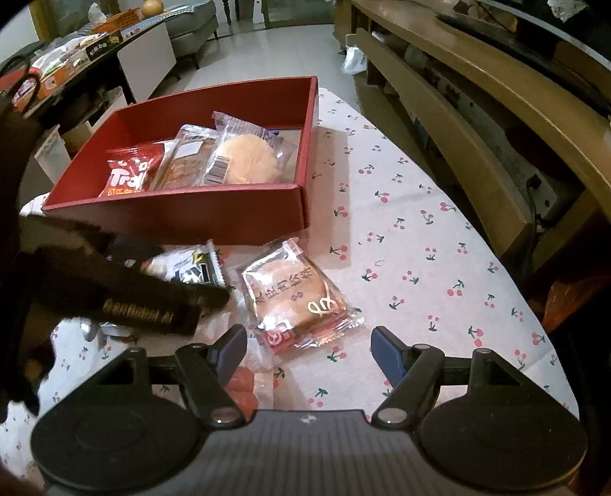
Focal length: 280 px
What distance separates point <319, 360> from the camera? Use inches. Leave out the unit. 7.4
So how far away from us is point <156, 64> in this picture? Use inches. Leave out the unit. 36.2
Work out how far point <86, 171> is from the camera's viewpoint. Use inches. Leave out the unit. 10.2
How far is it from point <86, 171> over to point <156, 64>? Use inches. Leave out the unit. 44.0
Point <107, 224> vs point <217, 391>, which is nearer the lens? point <217, 391>
